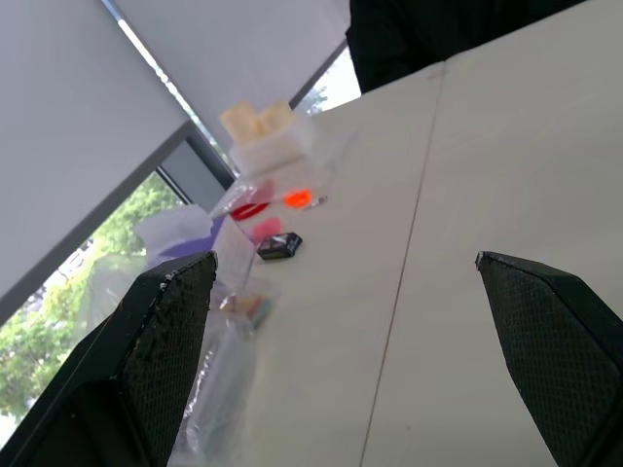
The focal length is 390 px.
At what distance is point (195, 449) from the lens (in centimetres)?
23.6

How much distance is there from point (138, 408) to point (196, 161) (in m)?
0.92

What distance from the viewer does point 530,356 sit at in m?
0.08

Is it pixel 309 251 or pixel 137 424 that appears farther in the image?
pixel 309 251

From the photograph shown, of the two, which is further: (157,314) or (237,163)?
(237,163)

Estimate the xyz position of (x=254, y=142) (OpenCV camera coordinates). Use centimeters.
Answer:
(-9.0, -14.5, 60.5)

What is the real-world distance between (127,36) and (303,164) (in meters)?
0.58

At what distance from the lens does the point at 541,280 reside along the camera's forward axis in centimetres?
7.3

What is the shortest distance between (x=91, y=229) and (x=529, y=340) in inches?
28.18

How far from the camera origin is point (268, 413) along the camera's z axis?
0.878 ft

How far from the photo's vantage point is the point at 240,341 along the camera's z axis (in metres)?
0.29

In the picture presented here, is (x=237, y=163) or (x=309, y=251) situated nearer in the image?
(x=309, y=251)

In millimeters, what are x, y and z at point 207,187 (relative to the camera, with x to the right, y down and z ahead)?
(-251, -115, 931)

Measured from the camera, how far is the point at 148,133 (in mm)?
807

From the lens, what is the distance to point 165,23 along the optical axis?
0.88 meters

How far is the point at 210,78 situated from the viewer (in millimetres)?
952

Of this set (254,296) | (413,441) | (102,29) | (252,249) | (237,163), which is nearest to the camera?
(413,441)

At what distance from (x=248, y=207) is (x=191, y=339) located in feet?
1.52

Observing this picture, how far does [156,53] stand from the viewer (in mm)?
853

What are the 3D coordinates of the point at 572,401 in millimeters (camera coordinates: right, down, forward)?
(45, 29, 66)

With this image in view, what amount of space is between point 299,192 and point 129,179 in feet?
1.36

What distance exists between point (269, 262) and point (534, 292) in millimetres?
339

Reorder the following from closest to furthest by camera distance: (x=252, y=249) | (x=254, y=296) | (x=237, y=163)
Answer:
(x=254, y=296) < (x=252, y=249) < (x=237, y=163)
